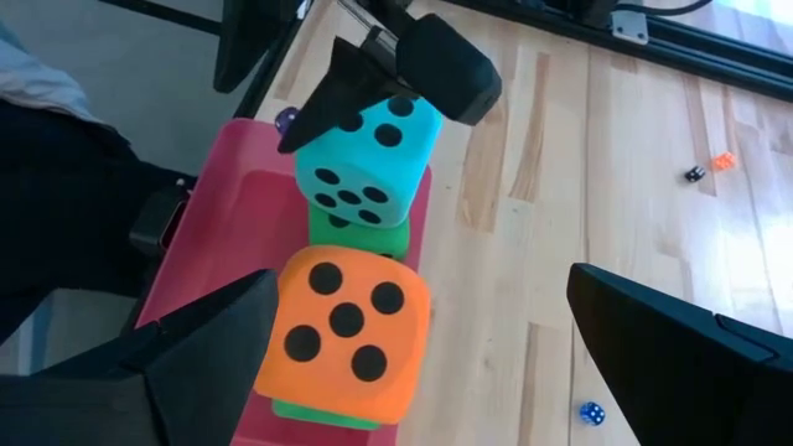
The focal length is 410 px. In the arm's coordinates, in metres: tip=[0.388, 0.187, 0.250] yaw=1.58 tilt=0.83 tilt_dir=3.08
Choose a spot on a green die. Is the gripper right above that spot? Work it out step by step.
Green die: at (361, 236)
Going straight down, the gripper lands at: (399, 350)
Offset right in the picture: about -0.022 m
Offset up in the picture: about 0.095 m
Picture right, in the arm's axes = (cos(yaw), sin(yaw)) = (cos(1.58), sin(1.58)) = (-0.009, 1.000)
Picture up, in the arm's axes = (-sin(yaw), cos(yaw)) = (-1.000, -0.009)
Move = offset right * picture right + offset up * picture up = -0.022 * (-0.009, 1.000) + 0.095 * (-1.000, -0.009) = (-0.095, -0.023) m
Target = tip + move = (0.388, 0.187) + (-0.095, -0.023) = (0.293, 0.164) m
Length of the move = sqrt((-0.095)^2 + (-0.023)^2) = 0.098 m
Lined up (within 0.02 m)? 0.098 >= 0.02, so no
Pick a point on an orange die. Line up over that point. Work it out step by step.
Orange die: at (348, 327)
Going straight down, the gripper lands at: (399, 350)
Offset right in the picture: about -0.025 m
Offset up in the picture: about 0.010 m
Picture right, in the arm's axes = (cos(yaw), sin(yaw)) = (cos(1.58), sin(1.58)) = (-0.009, 1.000)
Picture up, in the arm's axes = (-sin(yaw), cos(yaw)) = (-1.000, -0.009)
Move = offset right * picture right + offset up * picture up = -0.025 * (-0.009, 1.000) + 0.010 * (-1.000, -0.009) = (-0.010, -0.025) m
Target = tip + move = (0.388, 0.187) + (-0.010, -0.025) = (0.378, 0.162) m
Length of the move = sqrt((-0.010)^2 + (-0.025)^2) = 0.027 m
Already lined up (within 0.02 m)? 0.027 >= 0.02, so no
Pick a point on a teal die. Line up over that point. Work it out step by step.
Teal die: at (366, 154)
Going straight down, the gripper lands at: (399, 350)
Offset right in the picture: about -0.020 m
Offset up in the picture: about 0.110 m
Picture right, in the arm's axes = (cos(yaw), sin(yaw)) = (cos(1.58), sin(1.58)) = (-0.009, 1.000)
Picture up, in the arm's axes = (-sin(yaw), cos(yaw)) = (-1.000, -0.009)
Move = offset right * picture right + offset up * picture up = -0.020 * (-0.009, 1.000) + 0.110 * (-1.000, -0.009) = (-0.110, -0.021) m
Target = tip + move = (0.388, 0.187) + (-0.110, -0.021) = (0.278, 0.166) m
Length of the move = sqrt((-0.110)^2 + (-0.021)^2) = 0.112 m
Already lined up (within 0.02 m)? 0.112 >= 0.02, so no
